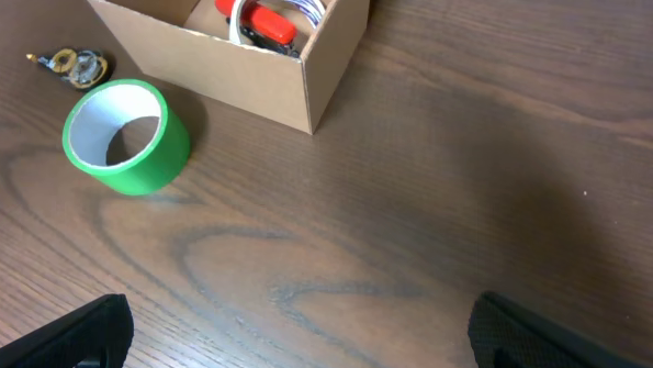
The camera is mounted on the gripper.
### To widen the gap between the green tape roll and the red box cutter by moving only the red box cutter, should it be shoved right or left in the image?
right

### If I tell a helper to swap the red box cutter with the green tape roll, in which direction would they carry the red box cutter across the image, right or left?
left

